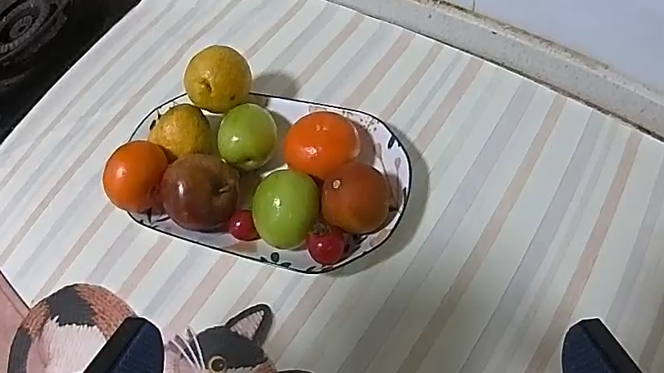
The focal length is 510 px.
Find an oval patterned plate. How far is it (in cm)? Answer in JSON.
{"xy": [389, 155], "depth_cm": 43.7}
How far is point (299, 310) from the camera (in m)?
0.397
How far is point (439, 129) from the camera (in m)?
0.473
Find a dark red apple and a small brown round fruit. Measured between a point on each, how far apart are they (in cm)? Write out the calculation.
Dark red apple: pixel (198, 188), depth ≈ 38.8 cm
Small brown round fruit: pixel (357, 195), depth ≈ 37.4 cm
Difference across the image ≈ 12.6 cm
Depth difference = 38.8 - 37.4 = 1.4 cm
Total distance = √(difference across the image² + depth difference²) = √(12.6² + 1.4²) = 12.7 cm
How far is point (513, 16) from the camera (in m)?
0.463
